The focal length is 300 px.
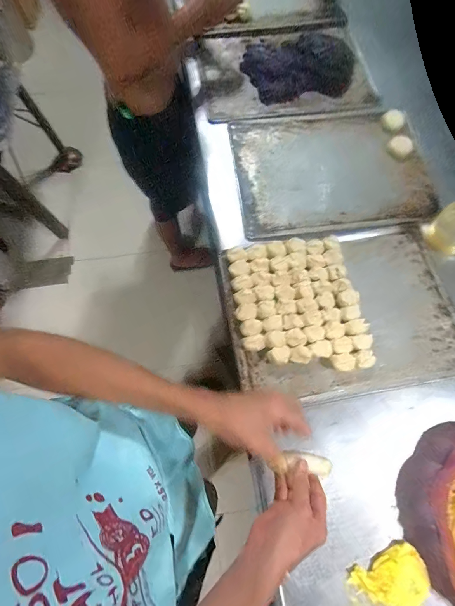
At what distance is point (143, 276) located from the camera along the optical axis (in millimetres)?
1651

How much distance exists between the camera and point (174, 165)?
46.24 inches

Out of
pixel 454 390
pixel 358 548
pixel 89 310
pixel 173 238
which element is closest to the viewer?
pixel 358 548

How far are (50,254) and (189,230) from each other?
2.440 ft

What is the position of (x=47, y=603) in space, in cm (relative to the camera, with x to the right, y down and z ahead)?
(-12.6, 21.0, 21.0)

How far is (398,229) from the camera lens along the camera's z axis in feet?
2.16

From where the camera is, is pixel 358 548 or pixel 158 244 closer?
pixel 358 548

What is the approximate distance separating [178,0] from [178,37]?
88 mm

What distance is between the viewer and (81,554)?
25.2cm

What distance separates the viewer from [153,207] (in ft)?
4.47

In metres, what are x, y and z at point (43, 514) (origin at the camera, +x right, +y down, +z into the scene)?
(-0.149, 0.171, 0.242)

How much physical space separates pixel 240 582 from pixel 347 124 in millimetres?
891

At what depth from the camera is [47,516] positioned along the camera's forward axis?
0.24 metres

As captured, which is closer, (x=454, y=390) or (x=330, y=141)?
(x=454, y=390)

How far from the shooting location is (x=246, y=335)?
55.4cm

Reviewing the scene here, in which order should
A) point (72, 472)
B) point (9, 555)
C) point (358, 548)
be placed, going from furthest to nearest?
point (358, 548) → point (72, 472) → point (9, 555)

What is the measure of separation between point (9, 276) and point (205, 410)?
1568 millimetres

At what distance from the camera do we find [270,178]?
0.69 meters

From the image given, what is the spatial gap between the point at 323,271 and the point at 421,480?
0.41 meters

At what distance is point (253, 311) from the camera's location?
57.8 cm

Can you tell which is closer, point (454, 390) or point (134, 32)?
point (454, 390)

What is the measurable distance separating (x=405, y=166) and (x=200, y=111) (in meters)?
0.51

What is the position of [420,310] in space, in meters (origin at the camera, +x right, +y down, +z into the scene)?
(0.389, 0.015, 0.603)
